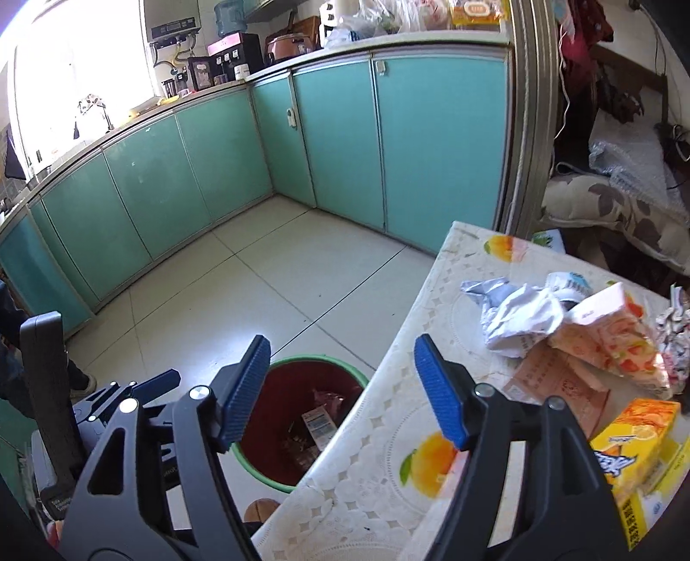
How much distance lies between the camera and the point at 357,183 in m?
0.992

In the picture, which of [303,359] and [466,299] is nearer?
[466,299]

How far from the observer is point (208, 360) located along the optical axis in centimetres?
72.6

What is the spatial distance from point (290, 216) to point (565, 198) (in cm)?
118.4

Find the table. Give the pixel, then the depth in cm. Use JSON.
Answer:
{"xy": [388, 414], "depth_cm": 16.2}

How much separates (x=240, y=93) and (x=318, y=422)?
1.465 metres

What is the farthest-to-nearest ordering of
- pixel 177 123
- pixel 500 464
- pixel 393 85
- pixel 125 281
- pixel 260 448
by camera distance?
pixel 125 281 → pixel 177 123 → pixel 393 85 → pixel 260 448 → pixel 500 464

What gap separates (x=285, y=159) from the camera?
4.093 ft

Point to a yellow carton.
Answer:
(638, 445)

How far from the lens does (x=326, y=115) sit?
884 millimetres

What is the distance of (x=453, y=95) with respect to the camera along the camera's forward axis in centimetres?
53.2

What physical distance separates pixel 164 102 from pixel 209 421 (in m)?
1.418

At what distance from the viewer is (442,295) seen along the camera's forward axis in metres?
0.235

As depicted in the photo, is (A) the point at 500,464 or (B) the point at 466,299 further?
(B) the point at 466,299

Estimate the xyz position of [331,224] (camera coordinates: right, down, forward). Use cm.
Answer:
(-5.3, -20.9, 120.1)

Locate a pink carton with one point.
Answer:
(613,341)

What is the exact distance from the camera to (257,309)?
87.3cm

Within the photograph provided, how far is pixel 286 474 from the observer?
366 millimetres

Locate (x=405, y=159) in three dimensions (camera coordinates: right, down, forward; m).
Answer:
(0.195, -0.351, 0.770)

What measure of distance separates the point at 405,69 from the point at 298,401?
877mm
